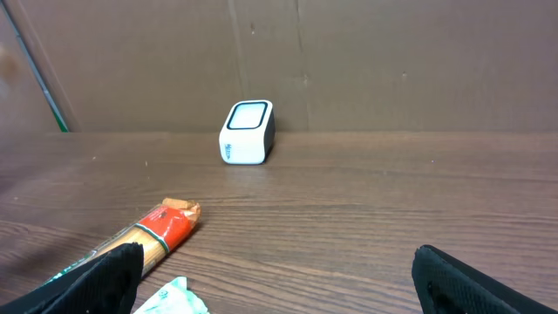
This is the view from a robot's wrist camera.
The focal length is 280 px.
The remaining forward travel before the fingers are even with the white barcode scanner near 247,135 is 42 centimeters.
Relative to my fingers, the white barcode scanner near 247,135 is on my left.
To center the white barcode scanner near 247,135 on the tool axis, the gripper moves 6 centimeters to the left and 11 centimeters down.
